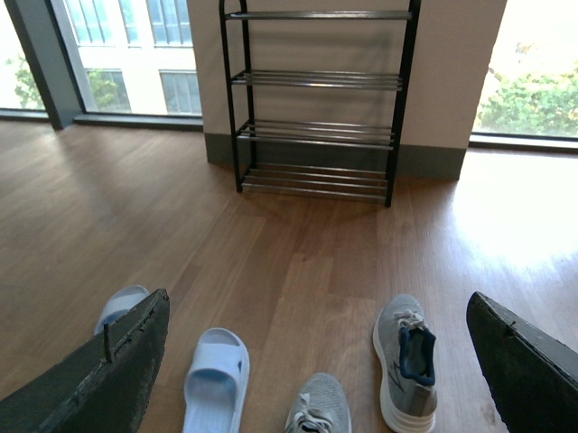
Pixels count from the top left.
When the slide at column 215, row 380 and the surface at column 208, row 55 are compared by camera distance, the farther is the surface at column 208, row 55.
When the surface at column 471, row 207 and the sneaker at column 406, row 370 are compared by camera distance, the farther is the surface at column 471, row 207.
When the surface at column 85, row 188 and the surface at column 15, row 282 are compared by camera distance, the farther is the surface at column 85, row 188.
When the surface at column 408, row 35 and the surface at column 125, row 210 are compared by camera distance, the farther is the surface at column 125, row 210.
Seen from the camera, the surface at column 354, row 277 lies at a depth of thirty-three inches.
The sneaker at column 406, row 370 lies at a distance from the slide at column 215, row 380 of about twelve inches.
